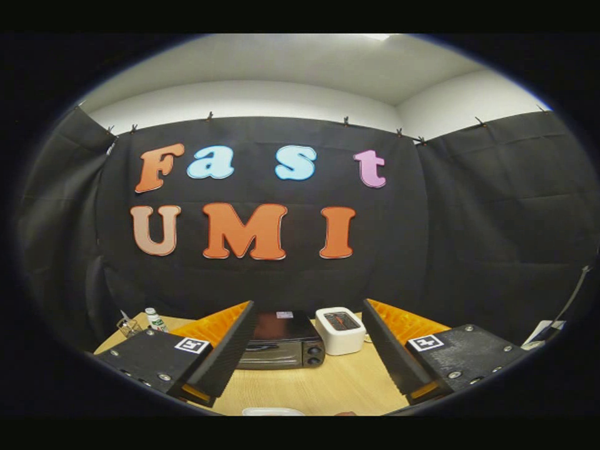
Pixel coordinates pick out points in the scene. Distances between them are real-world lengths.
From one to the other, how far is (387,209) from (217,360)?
113.0 centimetres

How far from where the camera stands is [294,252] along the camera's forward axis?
920mm

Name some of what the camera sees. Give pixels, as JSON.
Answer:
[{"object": "wooden table", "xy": [310, 387]}]

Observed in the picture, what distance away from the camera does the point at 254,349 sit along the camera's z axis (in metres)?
0.459

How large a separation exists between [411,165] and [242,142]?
104.1 centimetres

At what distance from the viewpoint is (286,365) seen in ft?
1.556

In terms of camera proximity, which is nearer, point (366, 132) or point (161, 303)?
point (161, 303)

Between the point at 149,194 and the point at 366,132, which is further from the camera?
the point at 366,132

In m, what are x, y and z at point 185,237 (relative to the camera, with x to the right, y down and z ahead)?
(-0.529, 0.059, 0.840)

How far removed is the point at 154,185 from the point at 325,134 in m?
0.968

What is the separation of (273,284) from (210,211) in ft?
1.558

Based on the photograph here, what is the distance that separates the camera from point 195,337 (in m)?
0.087

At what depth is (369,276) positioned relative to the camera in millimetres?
991

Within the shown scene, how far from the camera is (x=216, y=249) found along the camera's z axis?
2.807 feet

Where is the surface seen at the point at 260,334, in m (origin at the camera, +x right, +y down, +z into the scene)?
(-0.120, 0.365, 0.507)

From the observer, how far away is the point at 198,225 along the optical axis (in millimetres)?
856

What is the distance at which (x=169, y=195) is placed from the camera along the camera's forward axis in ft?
2.748

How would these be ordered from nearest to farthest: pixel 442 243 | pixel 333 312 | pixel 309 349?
pixel 309 349 < pixel 333 312 < pixel 442 243
